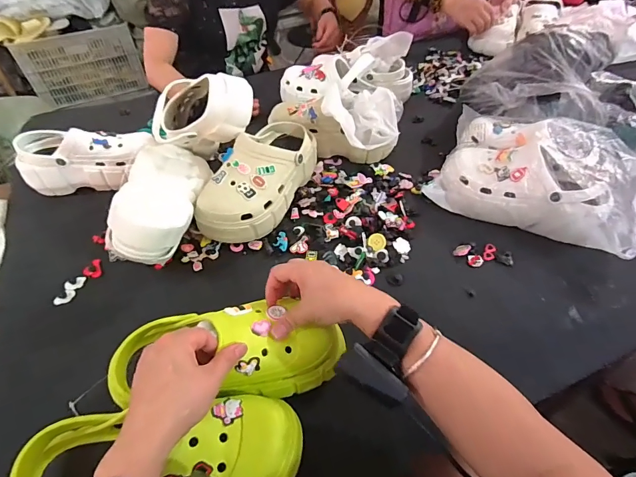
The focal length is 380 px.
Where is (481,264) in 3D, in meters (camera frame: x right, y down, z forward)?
(0.260, 0.042, 0.594)

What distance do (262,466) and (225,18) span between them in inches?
43.54

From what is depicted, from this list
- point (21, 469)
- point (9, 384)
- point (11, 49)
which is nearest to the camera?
point (21, 469)

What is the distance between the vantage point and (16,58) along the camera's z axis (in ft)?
7.160

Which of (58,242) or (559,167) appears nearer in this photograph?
(559,167)

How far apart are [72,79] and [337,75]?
2.250 meters

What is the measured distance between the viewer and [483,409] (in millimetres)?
341

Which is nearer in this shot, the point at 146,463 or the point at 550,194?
the point at 146,463

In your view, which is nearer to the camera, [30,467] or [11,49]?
[30,467]

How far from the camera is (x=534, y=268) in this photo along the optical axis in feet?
1.921

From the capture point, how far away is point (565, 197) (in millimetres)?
569

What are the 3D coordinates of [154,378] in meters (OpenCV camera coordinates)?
(-0.135, 0.116, 0.318)

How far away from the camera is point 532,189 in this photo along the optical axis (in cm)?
59.4

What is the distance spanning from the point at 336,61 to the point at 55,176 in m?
0.594

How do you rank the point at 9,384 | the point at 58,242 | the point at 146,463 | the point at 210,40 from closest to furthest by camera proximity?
the point at 146,463 < the point at 9,384 < the point at 58,242 < the point at 210,40

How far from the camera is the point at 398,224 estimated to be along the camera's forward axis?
64.4 centimetres

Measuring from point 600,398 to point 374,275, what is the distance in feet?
3.686

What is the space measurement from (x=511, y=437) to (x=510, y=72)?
648 mm

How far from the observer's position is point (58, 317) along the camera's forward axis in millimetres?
567

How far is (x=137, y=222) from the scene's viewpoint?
1.672 feet

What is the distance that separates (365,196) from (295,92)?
12.71 inches

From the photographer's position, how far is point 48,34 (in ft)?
7.108

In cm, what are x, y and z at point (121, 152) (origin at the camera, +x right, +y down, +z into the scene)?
(-35.3, -15.5, 69.7)
